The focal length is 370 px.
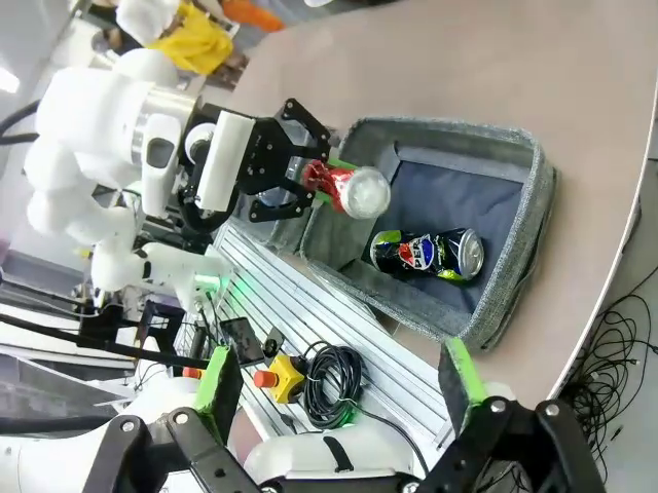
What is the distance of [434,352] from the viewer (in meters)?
0.421

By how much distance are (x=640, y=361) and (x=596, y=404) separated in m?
0.196

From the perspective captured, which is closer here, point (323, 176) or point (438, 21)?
point (323, 176)

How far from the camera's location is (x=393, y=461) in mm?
503

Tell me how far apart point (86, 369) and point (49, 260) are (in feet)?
7.606

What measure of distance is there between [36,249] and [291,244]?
5481mm

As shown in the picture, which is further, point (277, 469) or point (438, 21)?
point (438, 21)

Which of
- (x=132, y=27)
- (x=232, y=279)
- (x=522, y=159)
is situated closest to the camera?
(x=522, y=159)

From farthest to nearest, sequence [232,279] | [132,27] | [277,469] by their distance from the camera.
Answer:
[132,27]
[232,279]
[277,469]

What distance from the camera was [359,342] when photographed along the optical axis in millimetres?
685

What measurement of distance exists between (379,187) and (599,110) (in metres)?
0.290

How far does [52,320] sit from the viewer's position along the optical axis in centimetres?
339.6

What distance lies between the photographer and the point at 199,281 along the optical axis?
1083mm

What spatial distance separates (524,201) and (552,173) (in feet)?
0.244

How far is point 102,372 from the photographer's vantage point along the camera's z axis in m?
3.230

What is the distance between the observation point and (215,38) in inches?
82.05

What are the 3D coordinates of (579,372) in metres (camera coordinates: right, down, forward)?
(0.804, 0.376, 0.975)

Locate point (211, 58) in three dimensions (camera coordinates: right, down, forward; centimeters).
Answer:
(-78.1, -130.4, 214.4)

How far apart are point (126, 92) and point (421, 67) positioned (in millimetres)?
464

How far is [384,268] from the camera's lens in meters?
0.459

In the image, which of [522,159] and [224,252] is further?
[224,252]

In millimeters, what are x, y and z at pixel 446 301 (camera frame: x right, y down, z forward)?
(138, 54, 424)

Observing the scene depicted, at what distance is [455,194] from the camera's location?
453mm
